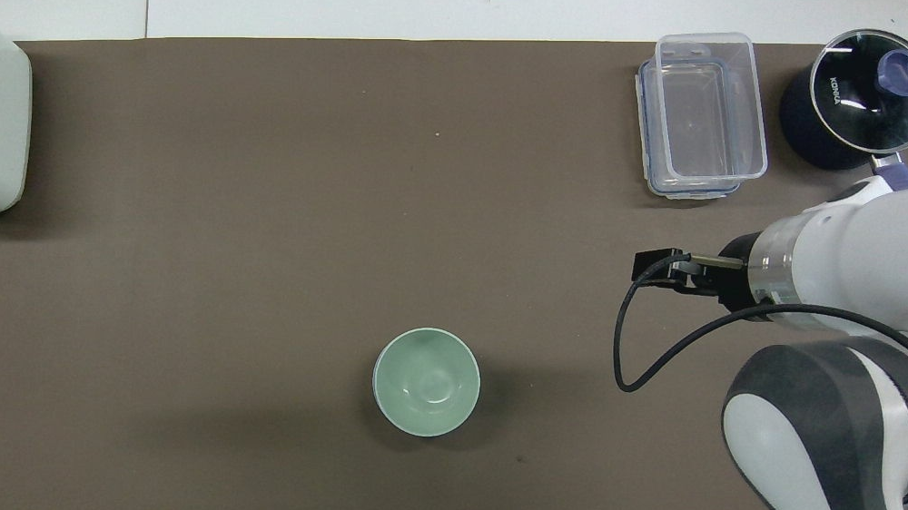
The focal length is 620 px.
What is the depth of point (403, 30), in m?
0.906
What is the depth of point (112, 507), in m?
0.820
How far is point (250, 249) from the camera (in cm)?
87.4
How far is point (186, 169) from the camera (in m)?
0.882
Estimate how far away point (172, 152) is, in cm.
88.2
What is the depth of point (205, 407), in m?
0.841
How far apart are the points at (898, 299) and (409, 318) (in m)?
0.567
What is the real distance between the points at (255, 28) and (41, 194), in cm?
38.5
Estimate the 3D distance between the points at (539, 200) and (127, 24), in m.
0.652
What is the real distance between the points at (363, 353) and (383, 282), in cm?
10.2
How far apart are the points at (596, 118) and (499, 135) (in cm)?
14.0
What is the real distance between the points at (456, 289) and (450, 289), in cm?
0.8
